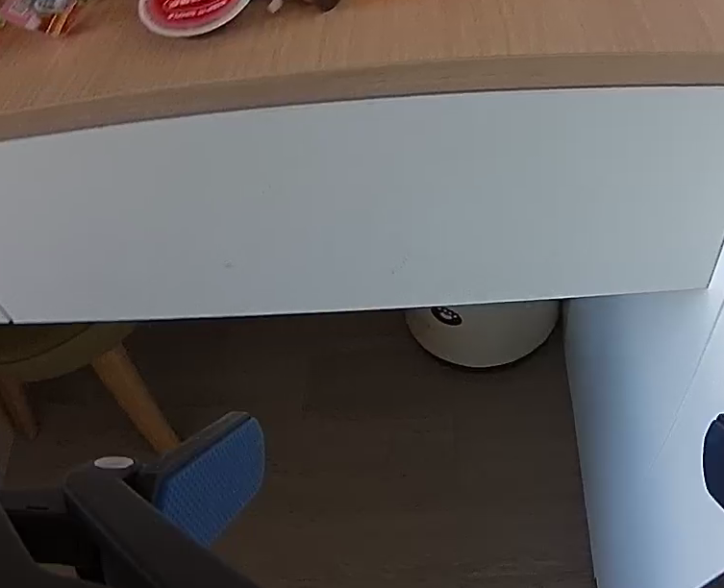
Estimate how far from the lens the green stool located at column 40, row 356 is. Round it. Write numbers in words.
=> Eighty-seven centimetres.
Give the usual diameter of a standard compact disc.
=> 12 cm
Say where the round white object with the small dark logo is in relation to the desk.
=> It is on the floor under the desk.
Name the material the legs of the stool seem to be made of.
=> Wood
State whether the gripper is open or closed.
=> The gripper is open.
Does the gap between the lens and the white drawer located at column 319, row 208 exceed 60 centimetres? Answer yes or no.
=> No.
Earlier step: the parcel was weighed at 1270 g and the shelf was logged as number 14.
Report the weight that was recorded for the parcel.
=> 1270 g
